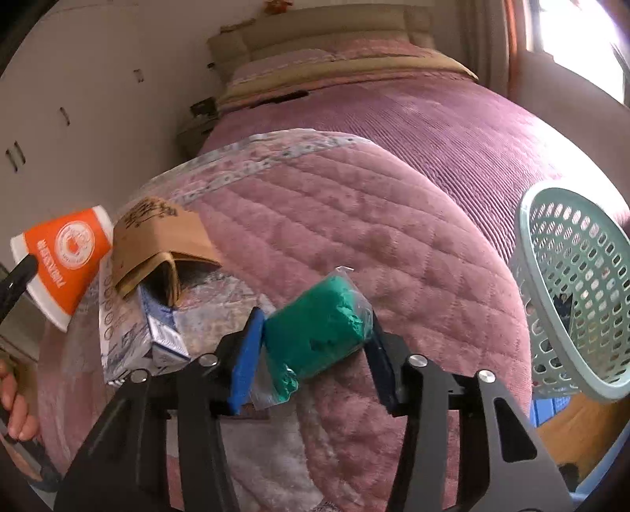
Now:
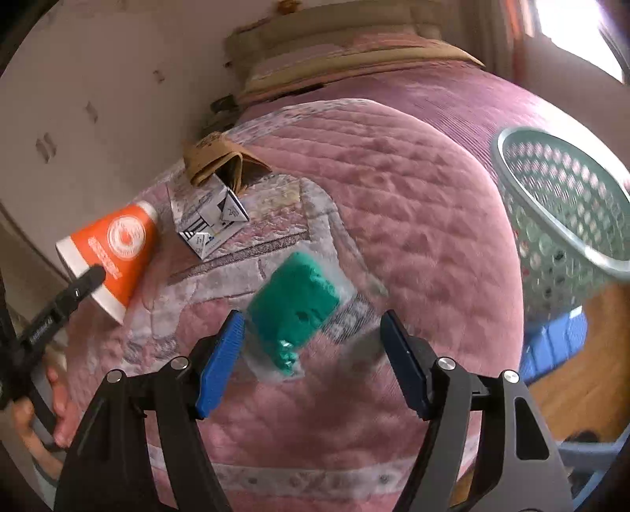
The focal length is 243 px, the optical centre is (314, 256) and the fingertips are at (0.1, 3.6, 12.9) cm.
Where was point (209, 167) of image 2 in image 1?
[134, 274]
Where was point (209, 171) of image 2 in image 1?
[134, 280]
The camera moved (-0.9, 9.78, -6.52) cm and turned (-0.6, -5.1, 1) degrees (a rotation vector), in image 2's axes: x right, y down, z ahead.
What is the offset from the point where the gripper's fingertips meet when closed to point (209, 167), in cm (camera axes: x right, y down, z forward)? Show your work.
Same point in image 1: (134, 274)
Lens distortion: too large to triangulate
Depth ~ 20.5 cm
Right of the camera ~ -10.0 cm
Down from the camera ~ -8.4 cm
From the fingertips = (right, down, depth) - fingertips = (-10.0, -8.4, 20.5) - (0.1, 3.6, 12.9) = (-10.1, -12.0, 7.6) cm
Between the fingers? no
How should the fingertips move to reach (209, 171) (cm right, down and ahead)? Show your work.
Same point in image 1: (134, 280)
Lens distortion: too large to triangulate
Depth ~ 20.3 cm
Right of the camera ~ -9.9 cm
Down from the camera ~ -8.0 cm
From the fingertips = (right, down, depth) - fingertips = (-9.9, -8.0, 20.3) - (0.1, 3.6, 12.9) = (-10.0, -11.6, 7.4) cm
Between the fingers? no
